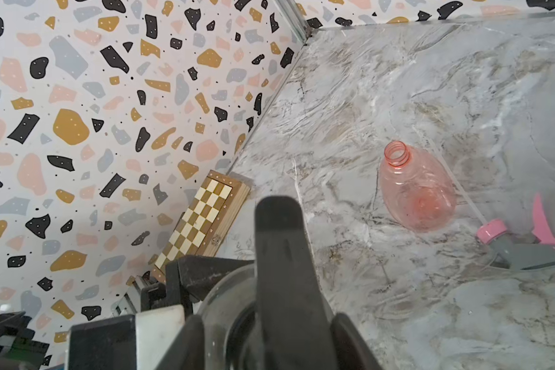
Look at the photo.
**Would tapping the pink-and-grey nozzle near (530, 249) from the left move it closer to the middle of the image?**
no

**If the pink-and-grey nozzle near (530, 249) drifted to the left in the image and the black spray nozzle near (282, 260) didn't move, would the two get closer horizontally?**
yes

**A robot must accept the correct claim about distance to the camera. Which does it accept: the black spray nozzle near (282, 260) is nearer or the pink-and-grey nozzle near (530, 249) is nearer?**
the black spray nozzle is nearer

